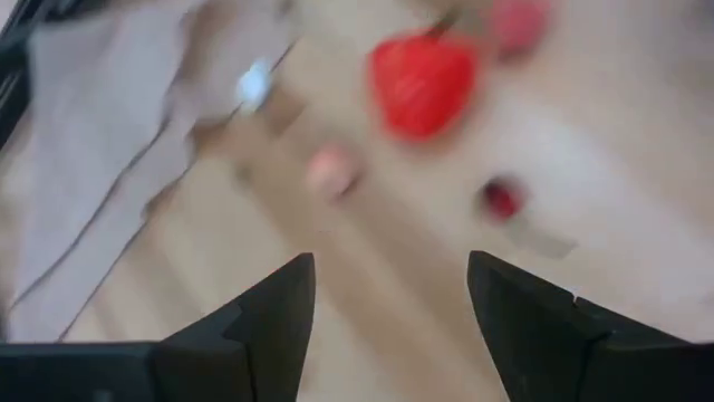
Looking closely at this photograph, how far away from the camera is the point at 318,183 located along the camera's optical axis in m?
0.228

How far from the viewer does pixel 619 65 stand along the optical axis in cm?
18.6

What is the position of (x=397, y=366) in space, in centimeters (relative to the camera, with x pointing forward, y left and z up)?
(21.7, -2.4, -9.9)

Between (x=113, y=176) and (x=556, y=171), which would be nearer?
(x=556, y=171)

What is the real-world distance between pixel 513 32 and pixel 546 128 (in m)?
0.054

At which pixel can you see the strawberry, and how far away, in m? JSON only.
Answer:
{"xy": [424, 83], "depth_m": 0.177}

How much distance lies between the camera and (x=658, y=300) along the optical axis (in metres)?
0.171

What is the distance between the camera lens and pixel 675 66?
0.580 feet

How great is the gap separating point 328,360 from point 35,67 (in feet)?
1.341

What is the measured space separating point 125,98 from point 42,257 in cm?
17.8

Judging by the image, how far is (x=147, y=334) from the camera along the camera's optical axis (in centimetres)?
30.0

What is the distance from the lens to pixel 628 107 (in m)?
0.183

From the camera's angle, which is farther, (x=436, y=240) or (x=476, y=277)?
(x=436, y=240)

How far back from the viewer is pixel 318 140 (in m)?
0.252

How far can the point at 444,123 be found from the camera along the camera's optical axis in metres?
0.192

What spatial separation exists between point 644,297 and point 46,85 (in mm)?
519

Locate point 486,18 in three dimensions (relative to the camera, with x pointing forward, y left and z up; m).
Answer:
(0.214, -0.077, 0.110)

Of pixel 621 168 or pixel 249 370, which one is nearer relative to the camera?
pixel 249 370
